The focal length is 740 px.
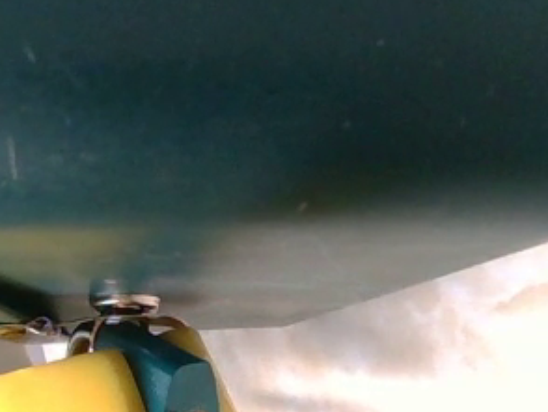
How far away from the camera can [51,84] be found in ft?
0.159

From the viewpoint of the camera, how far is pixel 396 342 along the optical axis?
221 millimetres

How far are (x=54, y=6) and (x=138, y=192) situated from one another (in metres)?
0.014

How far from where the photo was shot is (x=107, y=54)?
1.93 inches

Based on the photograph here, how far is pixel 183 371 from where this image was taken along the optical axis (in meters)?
0.114

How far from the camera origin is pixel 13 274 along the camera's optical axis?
78 mm

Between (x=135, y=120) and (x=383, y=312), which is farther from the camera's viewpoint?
(x=383, y=312)

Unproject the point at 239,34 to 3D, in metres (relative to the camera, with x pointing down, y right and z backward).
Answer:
(-0.012, -0.002, -0.050)

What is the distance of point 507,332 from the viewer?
7.15 inches

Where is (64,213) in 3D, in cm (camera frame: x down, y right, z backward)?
(0.1, -1.6, -5.4)

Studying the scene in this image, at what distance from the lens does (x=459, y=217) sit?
0.203ft

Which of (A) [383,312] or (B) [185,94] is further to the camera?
(A) [383,312]

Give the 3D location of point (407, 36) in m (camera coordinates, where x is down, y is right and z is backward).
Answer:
(-0.012, 0.009, -0.053)

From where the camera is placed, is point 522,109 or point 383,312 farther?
point 383,312

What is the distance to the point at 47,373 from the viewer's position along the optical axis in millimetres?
115

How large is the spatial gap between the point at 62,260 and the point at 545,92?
0.046 m

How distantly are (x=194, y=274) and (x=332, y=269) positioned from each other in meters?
0.016

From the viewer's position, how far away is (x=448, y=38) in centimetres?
5.4

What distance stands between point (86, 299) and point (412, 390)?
137 millimetres
